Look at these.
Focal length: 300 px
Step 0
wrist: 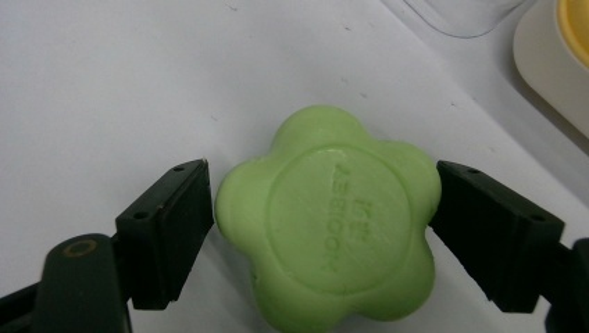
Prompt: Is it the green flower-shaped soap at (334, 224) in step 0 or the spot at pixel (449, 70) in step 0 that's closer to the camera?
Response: the green flower-shaped soap at (334, 224) in step 0

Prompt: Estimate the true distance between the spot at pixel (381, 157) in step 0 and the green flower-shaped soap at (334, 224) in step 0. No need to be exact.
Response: 2 centimetres

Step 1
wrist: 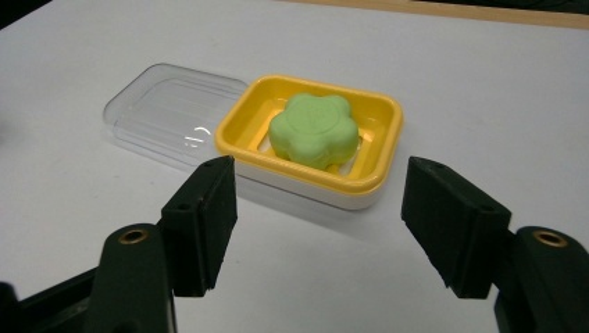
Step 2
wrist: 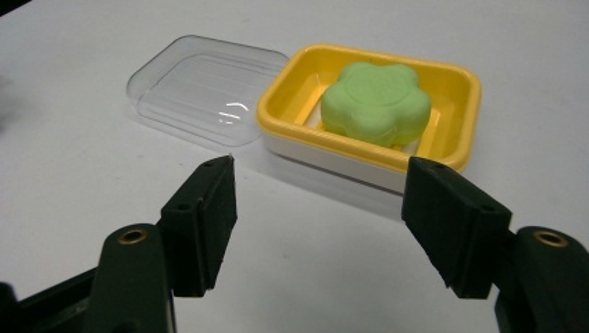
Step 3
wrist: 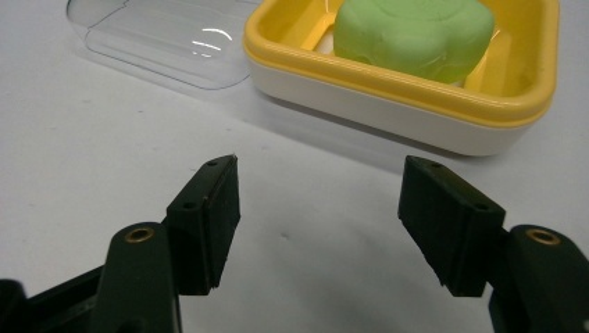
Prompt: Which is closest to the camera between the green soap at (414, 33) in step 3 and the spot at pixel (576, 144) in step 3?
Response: the green soap at (414, 33) in step 3

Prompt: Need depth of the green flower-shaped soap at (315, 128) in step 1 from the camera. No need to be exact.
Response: 21 centimetres

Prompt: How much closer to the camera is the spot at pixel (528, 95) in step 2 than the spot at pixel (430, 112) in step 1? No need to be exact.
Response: 4 centimetres

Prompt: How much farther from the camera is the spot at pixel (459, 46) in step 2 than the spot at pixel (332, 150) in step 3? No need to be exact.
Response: 13 centimetres

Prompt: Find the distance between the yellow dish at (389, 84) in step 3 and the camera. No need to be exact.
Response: 12 centimetres

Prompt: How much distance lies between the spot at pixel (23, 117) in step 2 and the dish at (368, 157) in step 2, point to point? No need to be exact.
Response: 32 centimetres

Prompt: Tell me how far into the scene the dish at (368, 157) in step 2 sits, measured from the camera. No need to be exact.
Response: 17 centimetres

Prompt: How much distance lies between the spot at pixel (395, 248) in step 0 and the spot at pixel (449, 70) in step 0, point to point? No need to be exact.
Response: 9 centimetres

